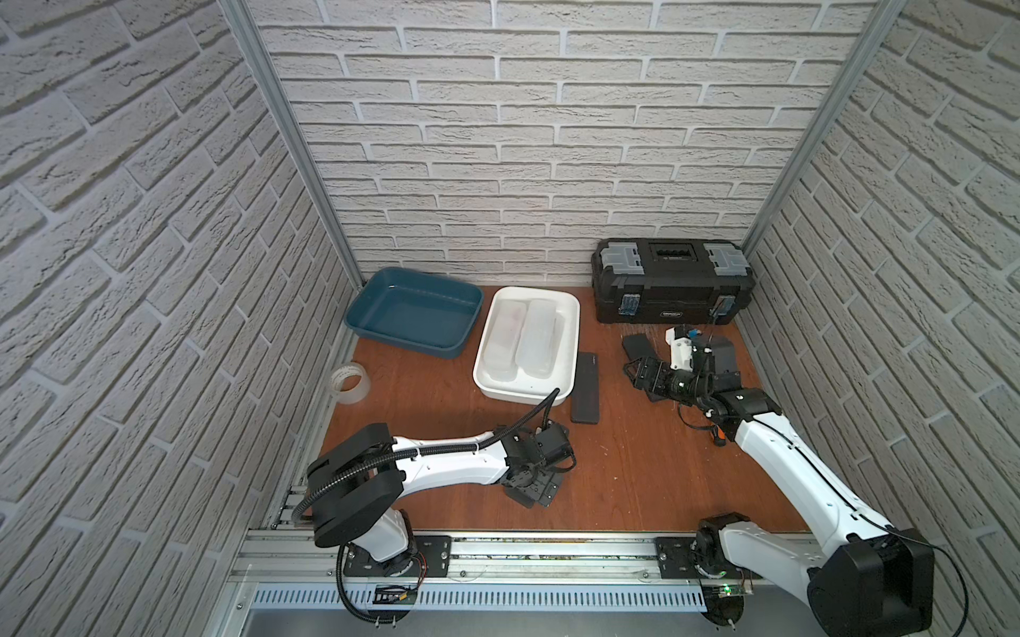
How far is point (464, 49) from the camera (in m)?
0.770
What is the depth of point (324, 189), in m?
1.007
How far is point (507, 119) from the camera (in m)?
0.878
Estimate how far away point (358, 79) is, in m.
0.820
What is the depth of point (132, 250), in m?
0.531
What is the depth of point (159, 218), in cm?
57.0
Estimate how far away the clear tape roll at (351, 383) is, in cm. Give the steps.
Actual size ≈ 11.0 cm
Edges: (351, 361), (351, 405)
Size in the image = 405 − 361 = 44 px
Focal length ≈ 380 px
Depth = focal length × actual size ÷ size in the image = 380 × 11.0 ÷ 44 = 95.0 cm
